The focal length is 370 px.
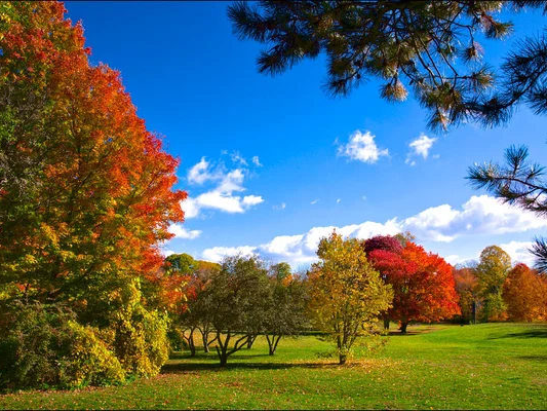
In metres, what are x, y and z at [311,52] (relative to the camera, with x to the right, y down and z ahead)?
(0.77, -3.06, 7.43)

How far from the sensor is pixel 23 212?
10043mm

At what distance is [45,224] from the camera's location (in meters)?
10.1

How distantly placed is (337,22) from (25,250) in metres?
9.52

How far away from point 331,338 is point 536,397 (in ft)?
28.1

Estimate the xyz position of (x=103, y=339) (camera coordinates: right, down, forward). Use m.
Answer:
(-5.51, 4.34, 12.15)

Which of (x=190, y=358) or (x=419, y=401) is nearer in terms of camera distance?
(x=419, y=401)

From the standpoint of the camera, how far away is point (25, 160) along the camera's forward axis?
977 centimetres

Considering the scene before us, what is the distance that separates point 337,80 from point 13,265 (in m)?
9.67

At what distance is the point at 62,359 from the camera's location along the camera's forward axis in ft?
36.0

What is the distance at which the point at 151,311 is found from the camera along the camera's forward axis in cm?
1397

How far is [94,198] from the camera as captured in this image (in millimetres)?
11328

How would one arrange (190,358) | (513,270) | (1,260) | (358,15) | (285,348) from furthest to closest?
(513,270) > (285,348) > (190,358) > (1,260) > (358,15)

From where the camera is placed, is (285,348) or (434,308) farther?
(434,308)

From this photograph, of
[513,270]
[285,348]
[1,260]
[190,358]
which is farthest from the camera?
[513,270]

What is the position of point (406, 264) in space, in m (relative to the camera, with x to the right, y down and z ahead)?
(12.10, 5.35, 33.37)

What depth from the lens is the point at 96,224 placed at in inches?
454

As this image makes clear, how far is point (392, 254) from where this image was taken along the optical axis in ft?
122

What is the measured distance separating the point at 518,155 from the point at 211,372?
1362cm

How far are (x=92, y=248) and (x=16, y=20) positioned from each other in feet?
22.8

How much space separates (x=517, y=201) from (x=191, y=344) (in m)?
20.3

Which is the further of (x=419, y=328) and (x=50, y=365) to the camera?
(x=419, y=328)

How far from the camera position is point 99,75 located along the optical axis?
38.1 feet
